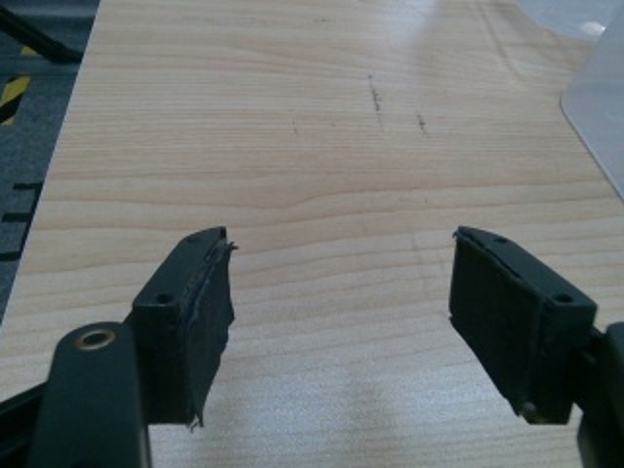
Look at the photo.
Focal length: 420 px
Judging by eye, point (560, 363) is 2.9 in from the camera.
Seen from the camera, of point (546, 219) and point (246, 353) the further one is point (546, 219).
The image puts point (361, 336) at a depth of 5.8 in.
As the crow flies, point (246, 353) to point (272, 350) is 0.3 in.
A straight line from point (465, 346) to point (361, 336) would be 1.4 in long.
Point (71, 180) and point (272, 350) differ in depth, and the closer of them is point (272, 350).
The z-distance from the camera to point (465, 346) is 5.9 in.
